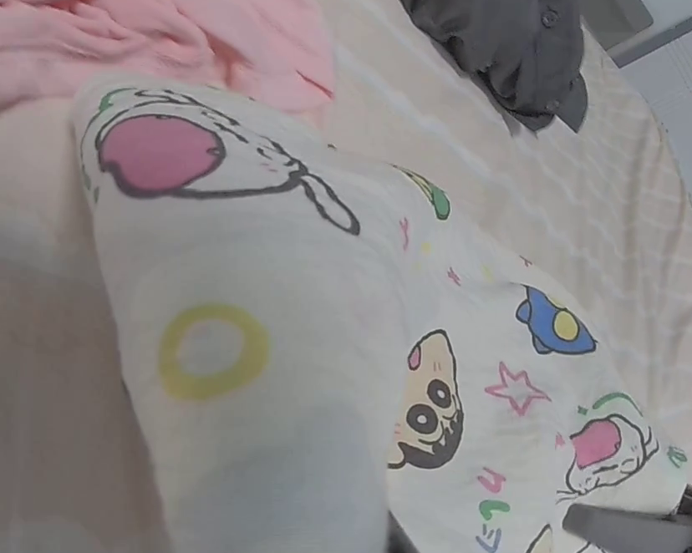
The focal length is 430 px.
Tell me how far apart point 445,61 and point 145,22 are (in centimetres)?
27.9

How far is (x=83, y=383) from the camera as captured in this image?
4.08 inches

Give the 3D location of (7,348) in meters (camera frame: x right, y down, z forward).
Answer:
(-0.086, 0.021, 0.091)

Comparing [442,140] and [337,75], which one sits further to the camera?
[442,140]

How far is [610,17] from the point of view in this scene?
1310 millimetres

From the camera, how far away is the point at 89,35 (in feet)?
0.346

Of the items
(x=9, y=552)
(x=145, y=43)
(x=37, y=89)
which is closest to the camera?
(x=9, y=552)

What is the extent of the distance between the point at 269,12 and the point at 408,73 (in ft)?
0.463

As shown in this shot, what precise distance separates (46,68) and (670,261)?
0.999m

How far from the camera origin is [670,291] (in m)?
0.745

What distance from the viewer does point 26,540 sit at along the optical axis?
0.083 meters

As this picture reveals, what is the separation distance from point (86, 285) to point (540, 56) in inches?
14.52

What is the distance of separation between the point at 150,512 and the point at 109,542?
14 millimetres

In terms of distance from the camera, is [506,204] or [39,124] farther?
[506,204]

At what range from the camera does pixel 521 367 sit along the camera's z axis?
0.227 metres

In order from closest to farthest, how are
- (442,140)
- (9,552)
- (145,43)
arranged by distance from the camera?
(9,552) < (145,43) < (442,140)

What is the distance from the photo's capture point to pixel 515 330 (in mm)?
231

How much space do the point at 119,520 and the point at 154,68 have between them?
0.143m

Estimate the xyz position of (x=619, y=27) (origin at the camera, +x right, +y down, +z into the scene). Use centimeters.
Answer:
(103.1, -87.6, 129.5)

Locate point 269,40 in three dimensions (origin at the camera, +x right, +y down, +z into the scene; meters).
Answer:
(-0.031, -0.100, 0.165)

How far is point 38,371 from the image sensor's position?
9.6 cm

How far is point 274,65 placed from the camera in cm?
16.8

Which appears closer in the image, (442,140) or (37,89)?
(37,89)
